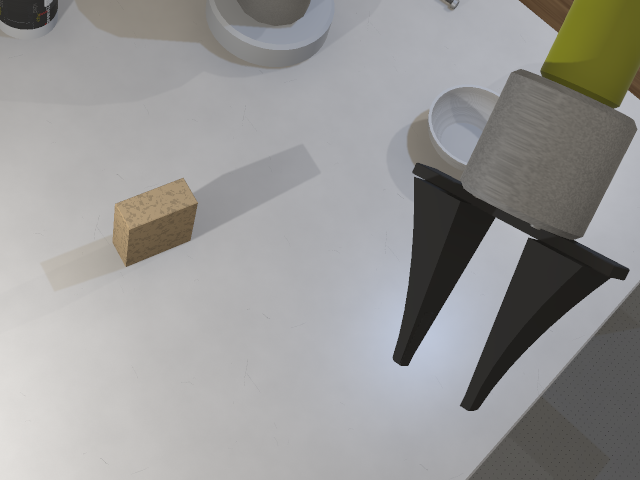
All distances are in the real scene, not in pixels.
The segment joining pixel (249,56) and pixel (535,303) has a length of 63 centimeters.
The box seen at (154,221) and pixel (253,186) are 14 centimeters apart.
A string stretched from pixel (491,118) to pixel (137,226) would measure 44 centimeters.
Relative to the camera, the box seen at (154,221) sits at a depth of 88 centimeters.
